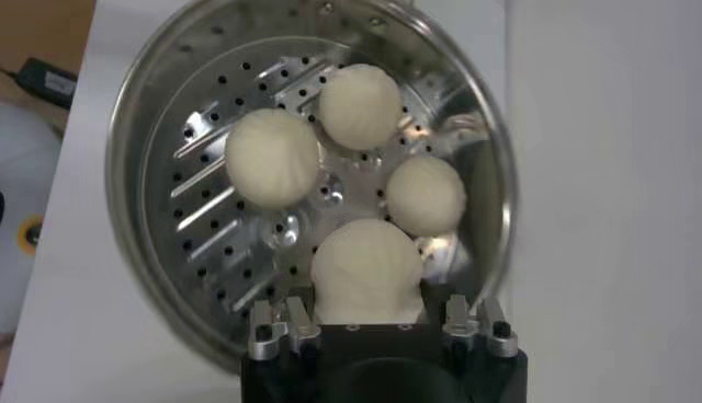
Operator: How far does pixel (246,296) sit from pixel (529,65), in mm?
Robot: Somewhere around 574 millimetres.
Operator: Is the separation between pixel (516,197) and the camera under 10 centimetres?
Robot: No
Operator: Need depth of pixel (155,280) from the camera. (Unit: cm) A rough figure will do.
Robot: Its depth is about 21 centimetres.
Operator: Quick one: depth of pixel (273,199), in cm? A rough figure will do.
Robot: It's 27 centimetres away.
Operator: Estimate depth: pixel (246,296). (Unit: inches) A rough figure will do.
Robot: 11 inches or so.
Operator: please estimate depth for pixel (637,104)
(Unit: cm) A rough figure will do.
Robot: About 43 centimetres.
